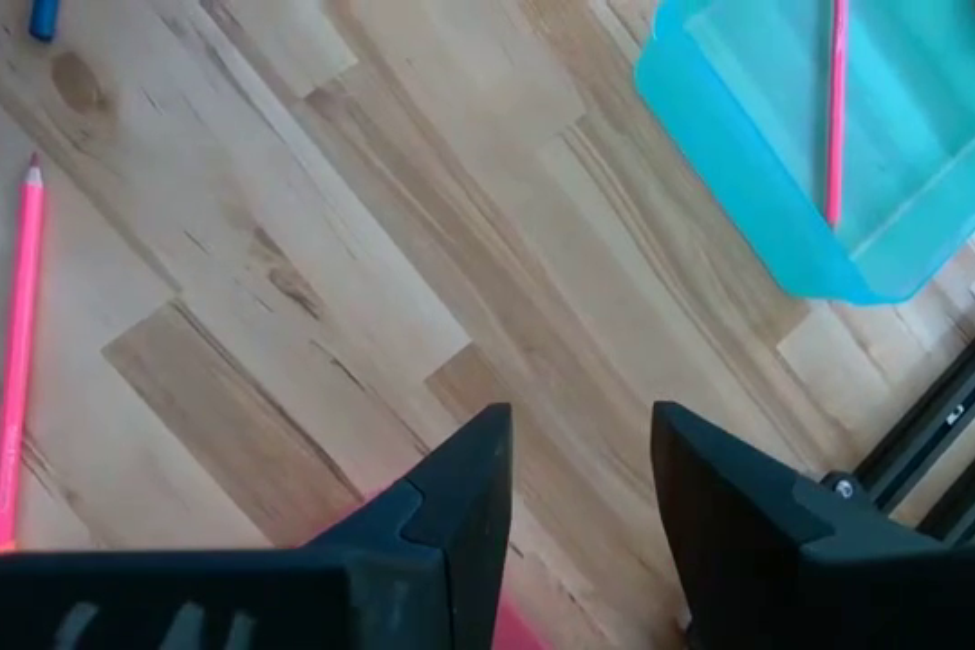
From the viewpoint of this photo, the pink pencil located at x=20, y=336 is 25 cm away.
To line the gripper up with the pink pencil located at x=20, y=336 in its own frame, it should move 23 cm to the left and 4 cm down.
